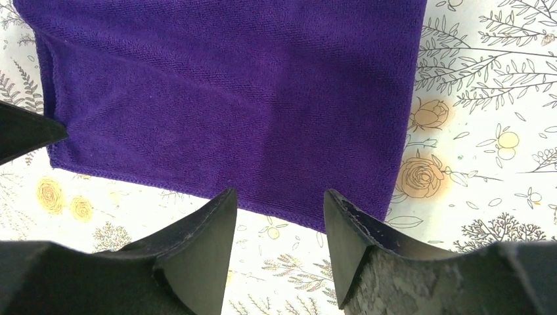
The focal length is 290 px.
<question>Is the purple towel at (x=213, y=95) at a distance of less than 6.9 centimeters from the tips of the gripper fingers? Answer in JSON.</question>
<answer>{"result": false}</answer>
